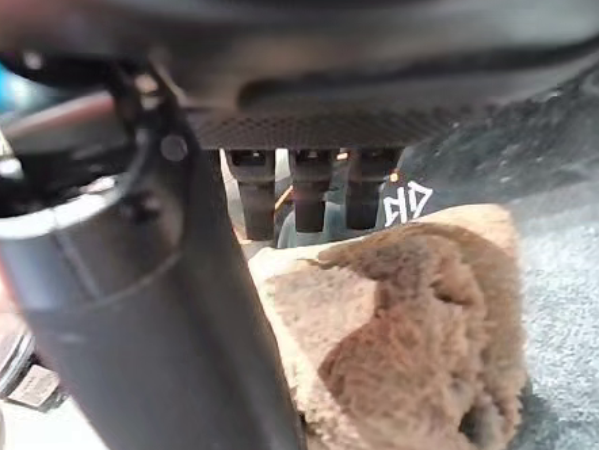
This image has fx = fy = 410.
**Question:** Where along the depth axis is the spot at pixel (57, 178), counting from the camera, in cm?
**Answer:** ~5.5 cm

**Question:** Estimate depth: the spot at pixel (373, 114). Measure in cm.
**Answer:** ~6.6 cm

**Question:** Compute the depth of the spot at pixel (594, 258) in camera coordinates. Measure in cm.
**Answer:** ~14.2 cm

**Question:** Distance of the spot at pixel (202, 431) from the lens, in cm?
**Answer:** ~6.2 cm

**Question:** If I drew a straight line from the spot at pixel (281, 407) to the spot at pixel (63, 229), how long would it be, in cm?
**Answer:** ~4.8 cm

